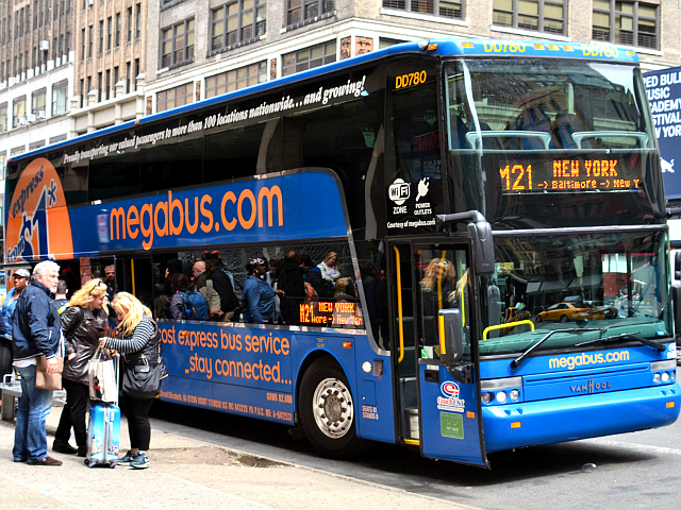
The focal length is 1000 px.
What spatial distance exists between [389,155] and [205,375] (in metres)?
4.37

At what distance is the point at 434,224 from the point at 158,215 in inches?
215

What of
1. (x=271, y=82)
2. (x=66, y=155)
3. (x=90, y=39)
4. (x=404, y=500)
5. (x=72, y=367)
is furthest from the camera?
(x=90, y=39)

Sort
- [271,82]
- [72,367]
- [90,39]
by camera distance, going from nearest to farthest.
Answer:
[72,367]
[271,82]
[90,39]

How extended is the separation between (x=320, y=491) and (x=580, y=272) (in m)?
2.82

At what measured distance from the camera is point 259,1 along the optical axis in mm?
44531

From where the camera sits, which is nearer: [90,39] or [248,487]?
[248,487]

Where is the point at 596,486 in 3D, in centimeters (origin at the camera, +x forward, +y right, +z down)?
(827, 212, 192)

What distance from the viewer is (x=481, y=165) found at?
8.16 meters

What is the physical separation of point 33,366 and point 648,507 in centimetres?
510

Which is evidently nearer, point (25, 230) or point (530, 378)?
point (530, 378)

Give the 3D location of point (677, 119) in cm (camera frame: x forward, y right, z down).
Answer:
(2297, 776, -313)

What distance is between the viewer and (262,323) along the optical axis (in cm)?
1092

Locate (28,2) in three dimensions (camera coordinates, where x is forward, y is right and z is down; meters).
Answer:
(76.38, -23.93, -19.37)

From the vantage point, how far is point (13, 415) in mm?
11930

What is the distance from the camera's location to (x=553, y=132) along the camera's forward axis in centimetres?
848

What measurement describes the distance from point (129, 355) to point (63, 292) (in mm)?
5588

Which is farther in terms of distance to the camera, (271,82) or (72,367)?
(271,82)

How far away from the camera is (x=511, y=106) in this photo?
8.37 meters

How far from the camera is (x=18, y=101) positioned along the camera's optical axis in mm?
75188

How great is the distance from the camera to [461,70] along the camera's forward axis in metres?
8.38

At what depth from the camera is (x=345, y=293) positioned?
9.56m

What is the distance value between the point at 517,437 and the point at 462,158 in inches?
91.2
